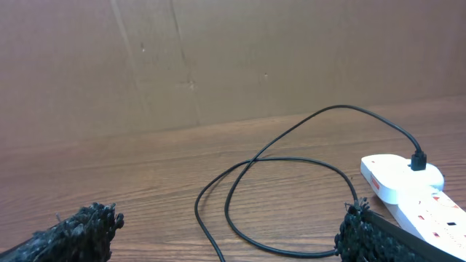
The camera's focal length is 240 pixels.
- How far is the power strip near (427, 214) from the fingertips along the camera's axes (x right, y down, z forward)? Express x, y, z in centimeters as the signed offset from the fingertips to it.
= (21.8, 5.9, 16.4)
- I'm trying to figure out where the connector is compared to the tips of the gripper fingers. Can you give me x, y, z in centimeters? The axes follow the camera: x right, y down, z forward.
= (21.6, -0.4, 17.3)
